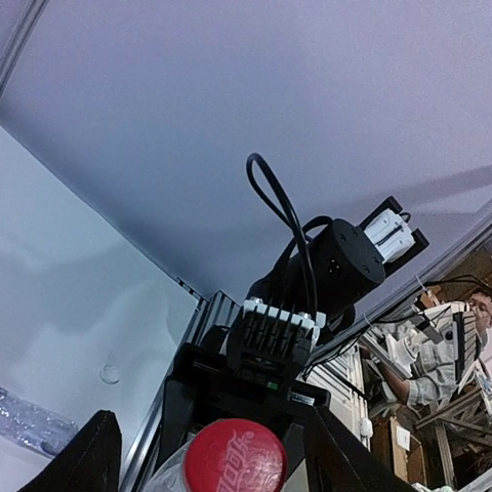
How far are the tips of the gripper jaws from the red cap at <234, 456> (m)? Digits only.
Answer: 0.015
